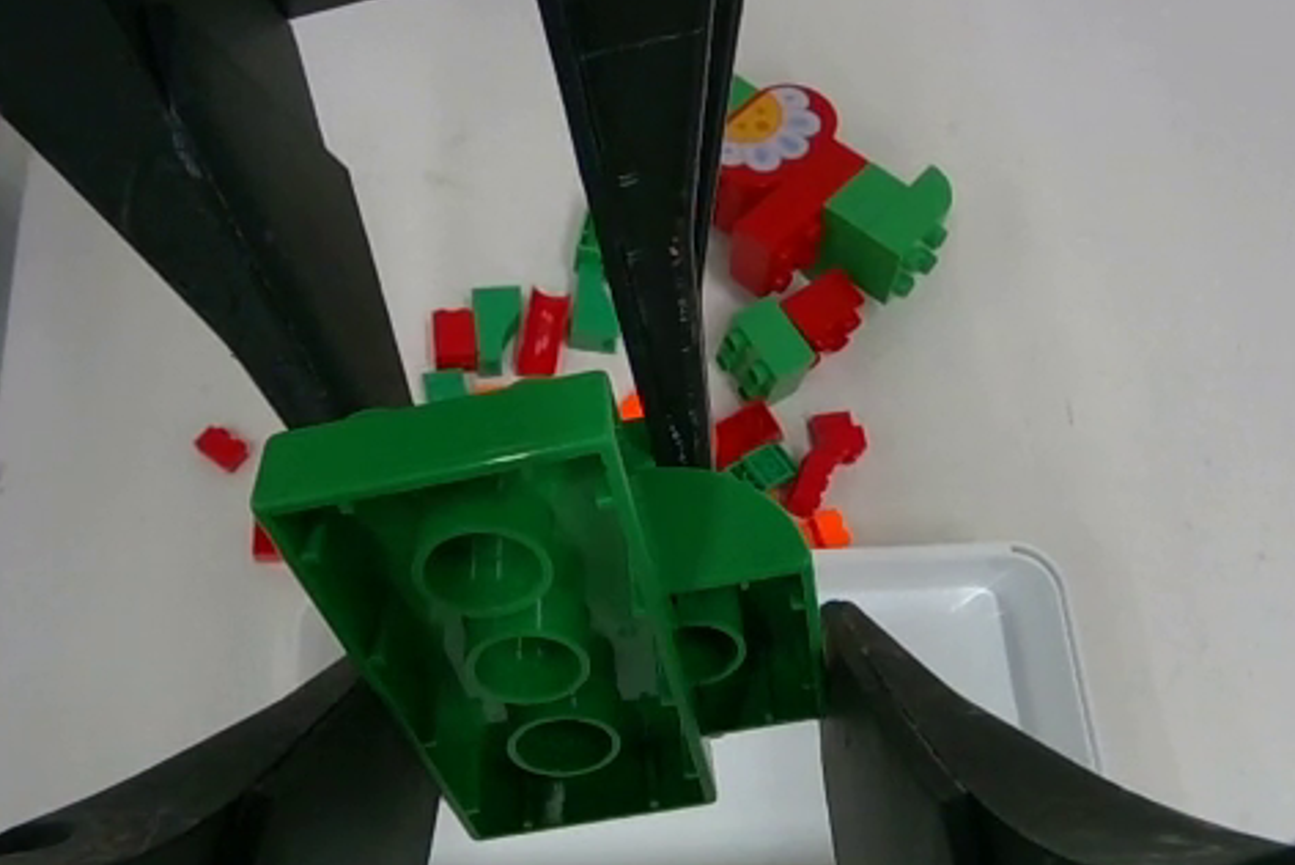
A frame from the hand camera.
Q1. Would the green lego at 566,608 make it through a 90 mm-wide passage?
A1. Yes

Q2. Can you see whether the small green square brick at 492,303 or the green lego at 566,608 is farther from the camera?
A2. The small green square brick

